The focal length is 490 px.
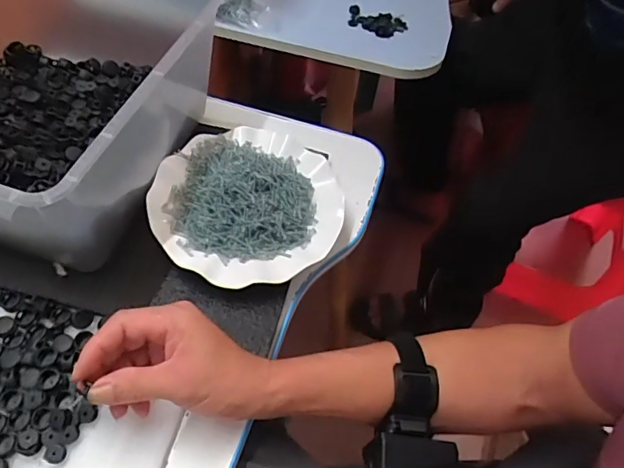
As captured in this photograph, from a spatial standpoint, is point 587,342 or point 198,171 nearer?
point 587,342

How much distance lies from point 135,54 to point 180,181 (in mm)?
230

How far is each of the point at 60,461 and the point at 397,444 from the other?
0.251m

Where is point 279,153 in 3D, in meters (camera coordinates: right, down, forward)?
(-0.034, -0.085, 0.522)

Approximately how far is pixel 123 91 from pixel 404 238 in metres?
0.933

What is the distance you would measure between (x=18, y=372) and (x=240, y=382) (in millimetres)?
184

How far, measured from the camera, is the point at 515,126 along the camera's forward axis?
113.6 cm

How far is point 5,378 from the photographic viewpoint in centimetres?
37.9

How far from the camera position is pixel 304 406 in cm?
37.6

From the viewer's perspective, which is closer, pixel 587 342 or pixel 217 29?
pixel 587 342

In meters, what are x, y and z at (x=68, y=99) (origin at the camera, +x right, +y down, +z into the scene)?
(-0.276, -0.152, 0.550)

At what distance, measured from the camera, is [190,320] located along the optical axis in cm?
35.4

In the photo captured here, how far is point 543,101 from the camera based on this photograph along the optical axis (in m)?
0.803

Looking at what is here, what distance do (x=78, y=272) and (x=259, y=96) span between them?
1.220 m

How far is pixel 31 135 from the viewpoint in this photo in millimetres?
498

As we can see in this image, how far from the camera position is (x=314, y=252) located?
453 millimetres

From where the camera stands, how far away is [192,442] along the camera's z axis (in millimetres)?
385

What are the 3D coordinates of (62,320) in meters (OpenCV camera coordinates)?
(-0.213, 0.074, 0.416)

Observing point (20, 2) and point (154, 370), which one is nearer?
point (154, 370)

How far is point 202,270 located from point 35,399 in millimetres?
160

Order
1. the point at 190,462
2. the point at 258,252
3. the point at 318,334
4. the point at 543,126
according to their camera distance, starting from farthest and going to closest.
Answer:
the point at 318,334, the point at 543,126, the point at 258,252, the point at 190,462

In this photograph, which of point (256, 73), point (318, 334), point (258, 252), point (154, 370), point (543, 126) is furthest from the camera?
point (256, 73)

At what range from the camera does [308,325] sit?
3.410 feet
